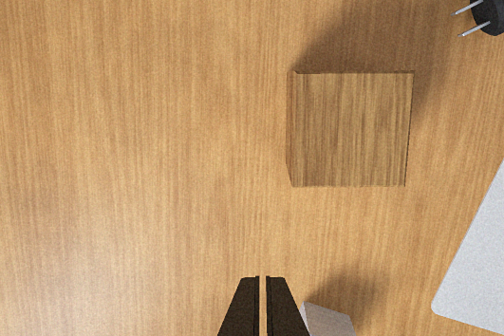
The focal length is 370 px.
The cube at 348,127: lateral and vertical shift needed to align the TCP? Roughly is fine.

The gripper is lined up with the cube at 348,127 once it moves 4 centimeters to the right and 3 centimeters up.

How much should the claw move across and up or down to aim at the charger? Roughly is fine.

For the TCP to aim directly at the charger, the required in-plane correction is 13 centimeters to the right and 10 centimeters up.

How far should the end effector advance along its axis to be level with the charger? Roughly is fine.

The forward offset of the charger from the gripper's fingertips along the gripper's pointing direction is 11 centimeters.

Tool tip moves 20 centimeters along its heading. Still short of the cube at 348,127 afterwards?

no

